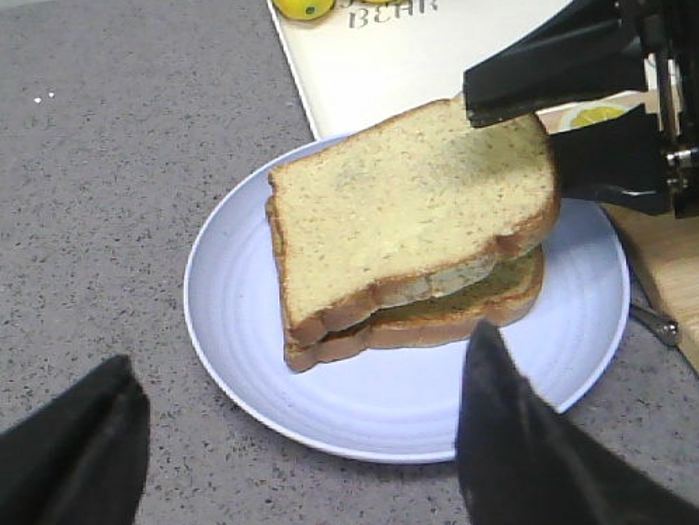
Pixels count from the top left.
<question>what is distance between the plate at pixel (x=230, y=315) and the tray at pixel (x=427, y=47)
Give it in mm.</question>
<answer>299</answer>
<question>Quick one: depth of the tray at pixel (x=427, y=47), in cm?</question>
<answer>55.1</answer>
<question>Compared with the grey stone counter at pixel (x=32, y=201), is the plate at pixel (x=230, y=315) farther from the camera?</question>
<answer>No</answer>
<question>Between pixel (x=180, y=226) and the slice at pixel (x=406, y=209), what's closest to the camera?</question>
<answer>slice at pixel (x=406, y=209)</answer>
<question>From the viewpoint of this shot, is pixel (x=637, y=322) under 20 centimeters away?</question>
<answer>No</answer>
